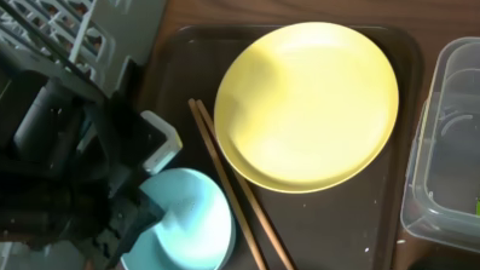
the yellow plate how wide About 184 millimetres
